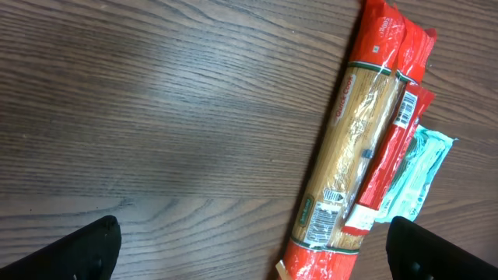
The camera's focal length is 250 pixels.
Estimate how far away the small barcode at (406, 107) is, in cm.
23.5
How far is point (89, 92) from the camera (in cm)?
17.7
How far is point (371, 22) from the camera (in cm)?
22.8
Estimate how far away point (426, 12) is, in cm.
27.2
